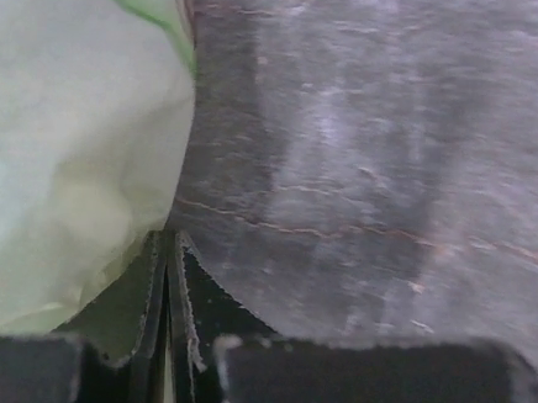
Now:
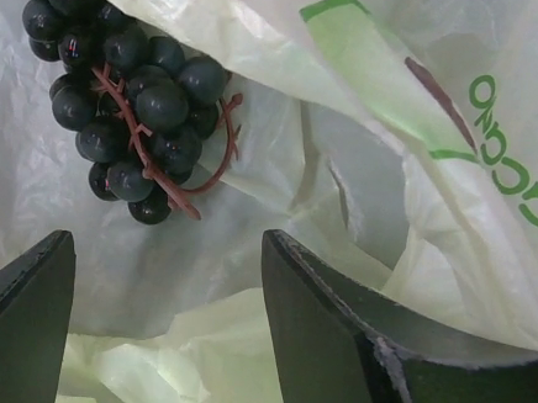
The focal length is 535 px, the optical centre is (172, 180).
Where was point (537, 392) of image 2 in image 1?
on the gripper
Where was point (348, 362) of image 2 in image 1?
on the gripper
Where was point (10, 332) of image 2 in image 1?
on the gripper
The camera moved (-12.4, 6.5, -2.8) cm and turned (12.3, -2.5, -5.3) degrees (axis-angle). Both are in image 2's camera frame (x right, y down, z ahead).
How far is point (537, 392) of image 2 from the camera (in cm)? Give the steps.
Match in image 1: it moves with the camera, so can't triangulate
Estimated depth ≈ 4.3 cm
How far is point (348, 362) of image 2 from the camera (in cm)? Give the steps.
Match in image 1: it moves with the camera, so can't triangulate
Estimated depth ≈ 7.8 cm
